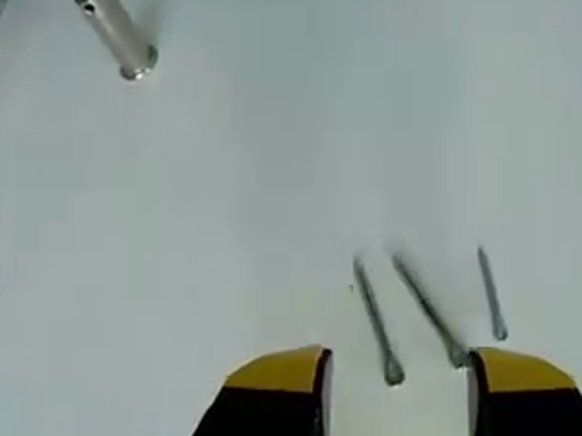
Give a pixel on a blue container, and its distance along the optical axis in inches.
Not found
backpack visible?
Nope
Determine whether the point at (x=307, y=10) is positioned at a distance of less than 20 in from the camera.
Yep
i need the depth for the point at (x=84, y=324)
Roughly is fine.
7 in
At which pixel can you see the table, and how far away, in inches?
(x=218, y=181), 7 in
